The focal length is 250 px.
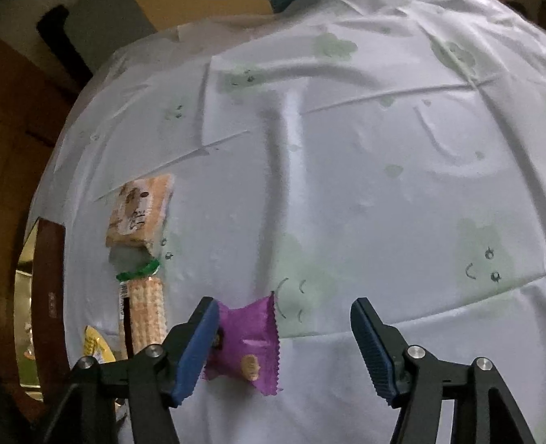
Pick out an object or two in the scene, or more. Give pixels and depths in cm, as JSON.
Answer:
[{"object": "purple packet", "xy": [247, 347], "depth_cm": 11.6}]

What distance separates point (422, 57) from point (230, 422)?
1.130 feet

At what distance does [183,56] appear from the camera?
570 mm

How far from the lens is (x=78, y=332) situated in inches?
8.65

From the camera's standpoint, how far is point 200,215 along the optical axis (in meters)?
0.199

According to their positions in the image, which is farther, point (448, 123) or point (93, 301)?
point (93, 301)

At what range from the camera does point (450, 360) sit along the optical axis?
0.333 feet

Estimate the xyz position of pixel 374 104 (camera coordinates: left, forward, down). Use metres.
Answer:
(-0.080, 0.173, -0.094)

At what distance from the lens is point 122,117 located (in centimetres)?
32.6

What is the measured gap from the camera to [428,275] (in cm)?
12.4

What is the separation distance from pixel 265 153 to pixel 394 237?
116mm

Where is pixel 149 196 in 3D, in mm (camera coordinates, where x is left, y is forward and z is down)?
(108, 199, -23)

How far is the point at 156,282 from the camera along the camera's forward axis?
0.183 m

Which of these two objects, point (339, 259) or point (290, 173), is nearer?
point (339, 259)

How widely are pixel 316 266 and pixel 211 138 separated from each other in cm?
15.5

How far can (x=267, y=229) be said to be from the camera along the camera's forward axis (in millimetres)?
172

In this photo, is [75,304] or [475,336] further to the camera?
[75,304]

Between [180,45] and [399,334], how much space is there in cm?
86.3
